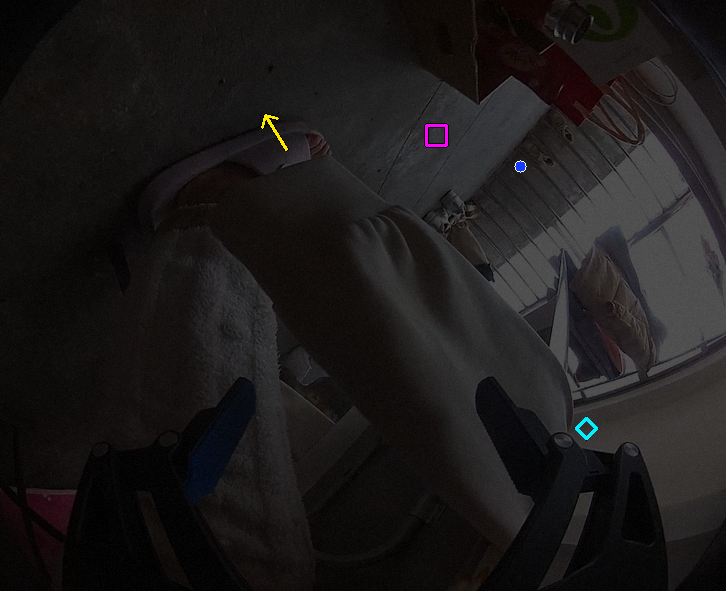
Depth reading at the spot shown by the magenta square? 0.602 m or so.
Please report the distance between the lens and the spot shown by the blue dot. Depth: 1.546 m.
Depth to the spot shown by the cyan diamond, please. Around 2.043 m.
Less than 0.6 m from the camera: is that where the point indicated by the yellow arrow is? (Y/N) Y
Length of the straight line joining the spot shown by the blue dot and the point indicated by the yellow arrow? Somewhere around 1.933 m.
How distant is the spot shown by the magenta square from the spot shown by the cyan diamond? About 3.134 m.
